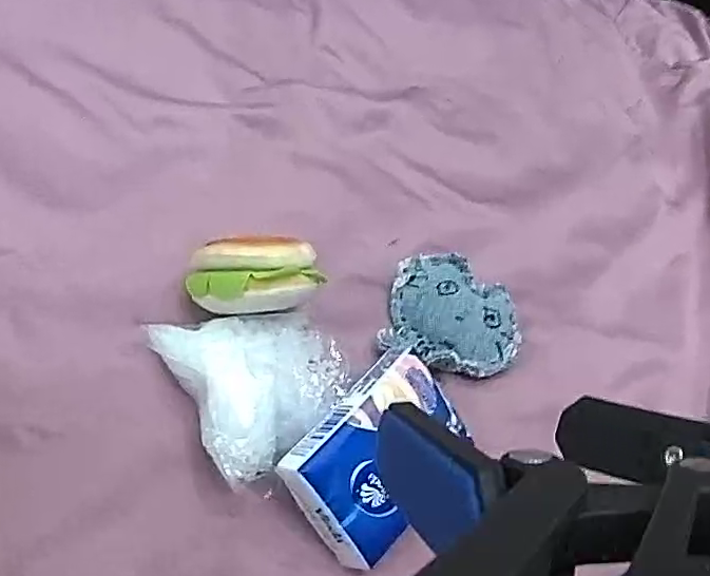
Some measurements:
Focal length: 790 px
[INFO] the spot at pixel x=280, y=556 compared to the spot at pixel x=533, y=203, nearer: The spot at pixel x=280, y=556.
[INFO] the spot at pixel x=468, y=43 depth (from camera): 50.5 centimeters.
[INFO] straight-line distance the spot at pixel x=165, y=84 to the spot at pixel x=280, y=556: 24.9 centimeters.
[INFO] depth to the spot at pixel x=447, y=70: 48.8 centimeters.
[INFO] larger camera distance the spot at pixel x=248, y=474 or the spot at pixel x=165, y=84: The spot at pixel x=165, y=84.
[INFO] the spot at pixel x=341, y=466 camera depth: 27.9 centimeters.
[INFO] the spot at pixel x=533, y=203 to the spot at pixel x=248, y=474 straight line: 24.2 centimeters.
